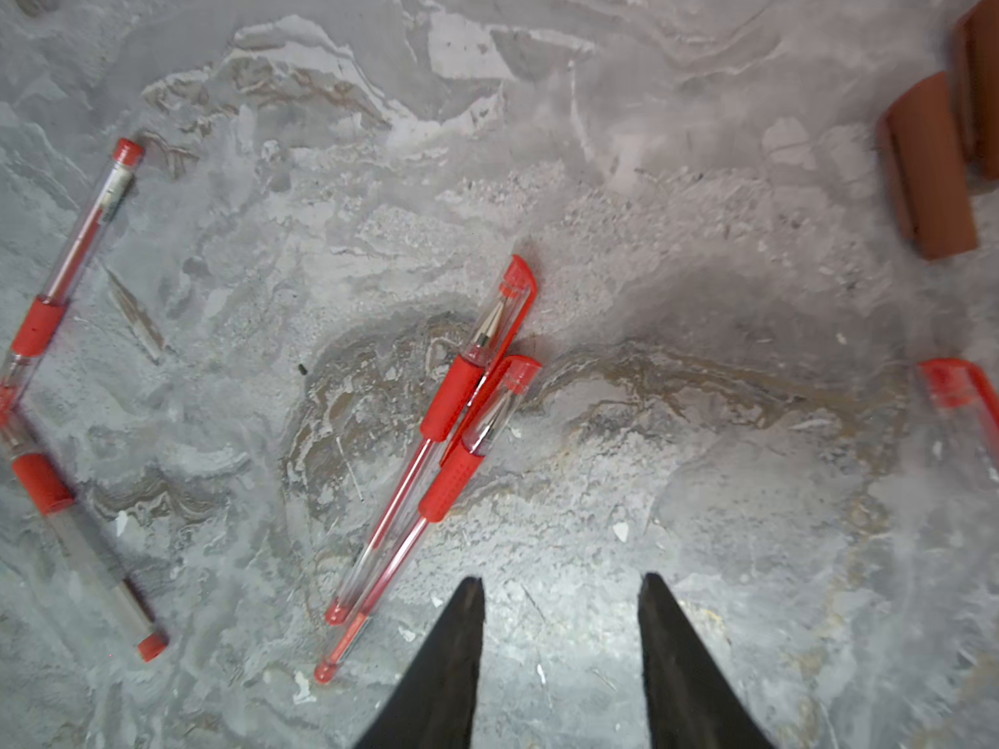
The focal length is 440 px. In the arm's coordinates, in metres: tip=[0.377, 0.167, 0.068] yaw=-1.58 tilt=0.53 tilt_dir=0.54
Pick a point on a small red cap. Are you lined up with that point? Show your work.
Small red cap: pixel (126, 155)
Going straight down, the gripper lands at: (600, 508)
Error right in the image ~ -0.204 m
Error up in the image ~ 0.127 m
Image right, in the arm's axes = (cos(yaw), sin(yaw)) = (cos(-1.58), sin(-1.58)) = (-0.009, -1.000)
Image up, in the arm's axes = (-sin(yaw), cos(yaw)) = (1.000, -0.009)
Move = error right * image right + error up * image up = -0.204 * (-0.009, -1.000) + 0.127 * (1.000, -0.009) = (0.129, 0.203) m
New position = tip + move = (0.377, 0.167) + (0.129, 0.203) = (0.506, 0.370) m
Length of the move = sqrt(0.129**2 + 0.203**2) = 0.241 m
Lined up (within 0.02 m)? 0.241 >= 0.02, so no
